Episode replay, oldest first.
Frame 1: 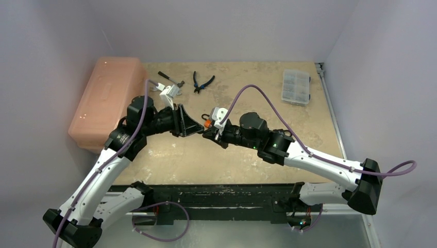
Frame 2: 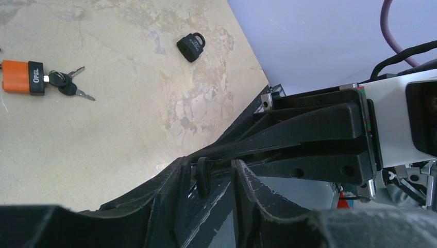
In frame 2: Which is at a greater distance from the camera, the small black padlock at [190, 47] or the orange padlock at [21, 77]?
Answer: the small black padlock
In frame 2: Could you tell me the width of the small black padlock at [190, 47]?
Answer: 5.2 centimeters
